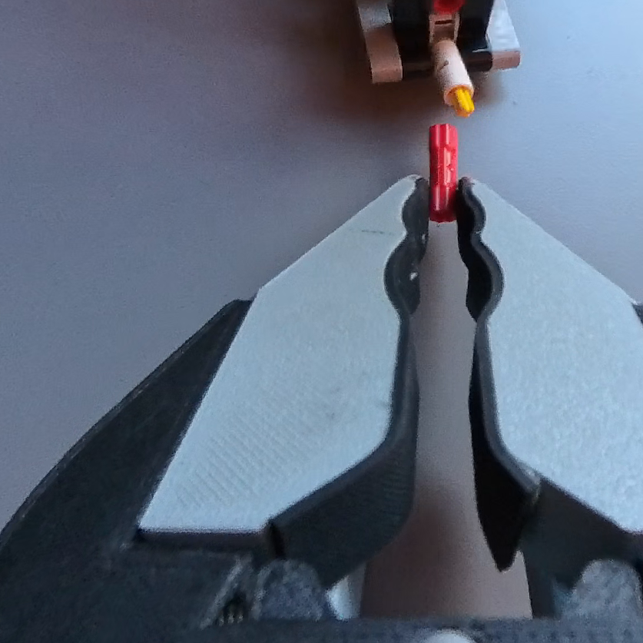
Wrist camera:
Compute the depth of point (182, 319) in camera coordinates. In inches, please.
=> about 6.2 in
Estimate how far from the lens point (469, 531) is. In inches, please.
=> about 5.6 in
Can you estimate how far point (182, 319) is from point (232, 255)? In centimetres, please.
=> about 1.9 cm
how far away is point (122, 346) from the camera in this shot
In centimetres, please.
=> about 15.8 cm
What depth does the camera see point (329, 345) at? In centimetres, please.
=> about 9.0 cm
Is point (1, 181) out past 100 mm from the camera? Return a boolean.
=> true
